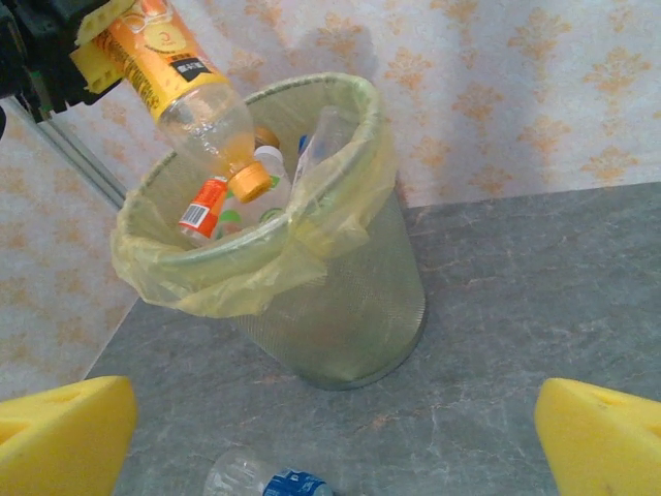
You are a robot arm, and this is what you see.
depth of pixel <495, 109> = 50 centimeters
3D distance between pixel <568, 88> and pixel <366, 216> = 33 centimeters
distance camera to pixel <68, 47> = 26 centimeters
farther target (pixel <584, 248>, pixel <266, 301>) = Pixel <584, 248>
